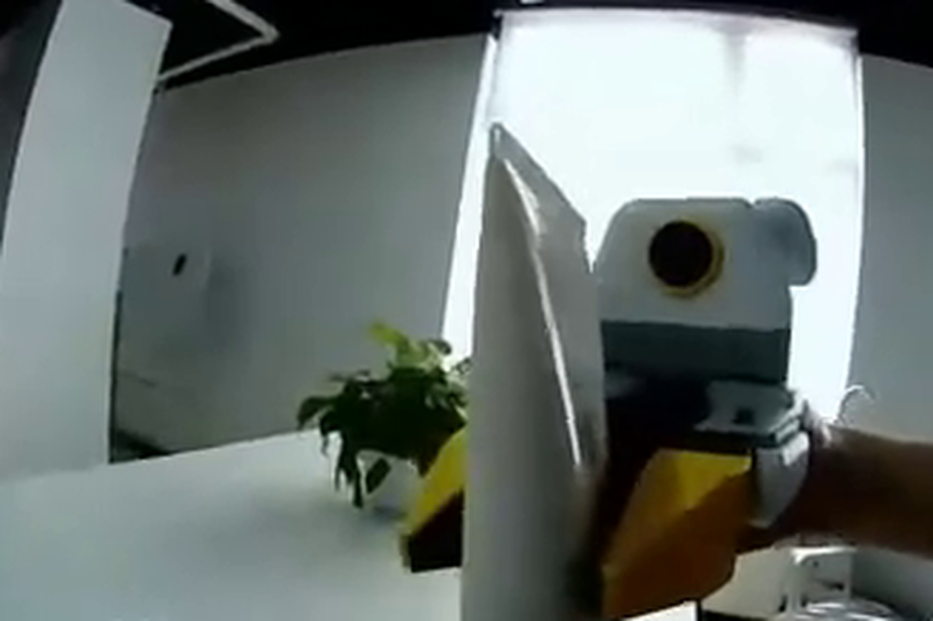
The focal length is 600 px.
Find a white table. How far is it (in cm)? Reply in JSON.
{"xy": [21, 602], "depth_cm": 50.5}
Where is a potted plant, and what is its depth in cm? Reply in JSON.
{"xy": [389, 418], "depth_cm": 105.2}
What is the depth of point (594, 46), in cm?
249.3
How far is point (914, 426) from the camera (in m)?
2.060
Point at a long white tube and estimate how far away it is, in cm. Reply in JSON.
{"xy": [531, 545], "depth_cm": 9.4}
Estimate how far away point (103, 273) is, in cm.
247.6
